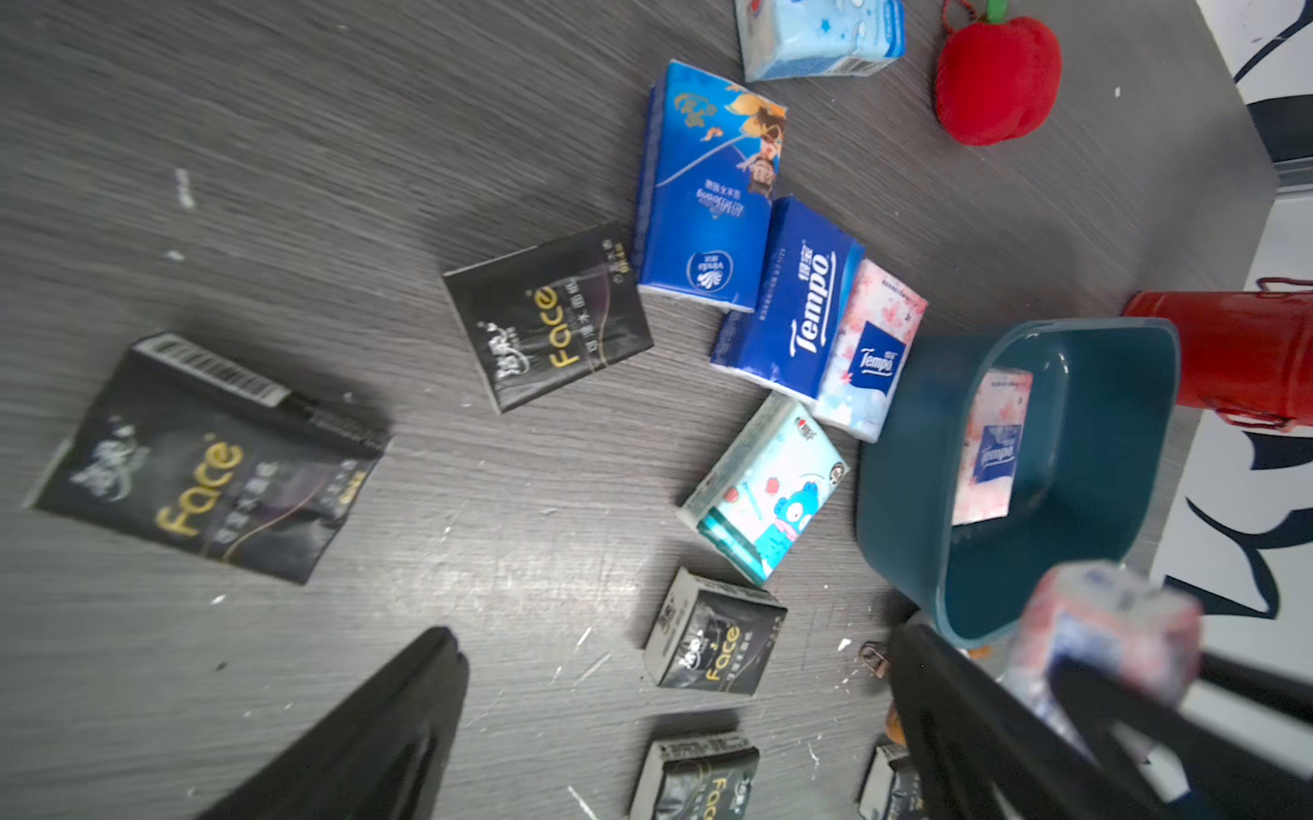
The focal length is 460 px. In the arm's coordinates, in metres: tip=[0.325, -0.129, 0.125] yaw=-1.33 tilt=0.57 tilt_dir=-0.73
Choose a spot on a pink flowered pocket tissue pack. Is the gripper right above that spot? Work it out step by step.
Pink flowered pocket tissue pack: at (886, 309)
Going straight down, the gripper lands at: (545, 487)
Error right in the picture: about 0.160 m
Error up in the picture: about 0.068 m
Picture right, in the arm's axes = (cos(yaw), sin(yaw)) = (cos(-1.33), sin(-1.33)) = (0.238, -0.971)
Picture up, in the arm's axes = (-sin(yaw), cos(yaw)) = (0.971, 0.238)
Move = error right * picture right + error up * picture up = 0.160 * (0.238, -0.971) + 0.068 * (0.971, 0.238) = (0.104, -0.139) m
Target = tip + move = (0.325, -0.129) + (0.104, -0.139) = (0.429, -0.268) m
Distance to move = sqrt(0.104^2 + (-0.139)^2) = 0.174 m
Lined up (within 0.02 m)? 0.174 >= 0.02, so no
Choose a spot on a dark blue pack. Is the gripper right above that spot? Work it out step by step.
Dark blue pack: at (773, 346)
Going straight down, the gripper lands at: (545, 487)
Error right in the picture: about 0.091 m
Error up in the picture: about 0.054 m
Picture right, in the arm's axes = (cos(yaw), sin(yaw)) = (cos(-1.33), sin(-1.33)) = (0.238, -0.971)
Picture up, in the arm's axes = (-sin(yaw), cos(yaw)) = (0.971, 0.238)
Move = error right * picture right + error up * picture up = 0.091 * (0.238, -0.971) + 0.054 * (0.971, 0.238) = (0.074, -0.076) m
Target = tip + move = (0.325, -0.129) + (0.074, -0.076) = (0.399, -0.205) m
Distance to move = sqrt(0.074^2 + (-0.076)^2) = 0.106 m
Lined up (within 0.02 m)? 0.106 >= 0.02, so no
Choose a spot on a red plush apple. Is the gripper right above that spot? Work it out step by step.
Red plush apple: at (1000, 61)
Going straight down, the gripper lands at: (545, 487)
Error right in the picture: about 0.223 m
Error up in the picture: about 0.181 m
Picture right, in the arm's axes = (cos(yaw), sin(yaw)) = (cos(-1.33), sin(-1.33)) = (0.238, -0.971)
Picture up, in the arm's axes = (-sin(yaw), cos(yaw)) = (0.971, 0.238)
Move = error right * picture right + error up * picture up = 0.223 * (0.238, -0.971) + 0.181 * (0.971, 0.238) = (0.229, -0.173) m
Target = tip + move = (0.325, -0.129) + (0.229, -0.173) = (0.554, -0.302) m
Distance to move = sqrt(0.229^2 + (-0.173)^2) = 0.287 m
Lined up (within 0.02 m)? 0.287 >= 0.02, so no
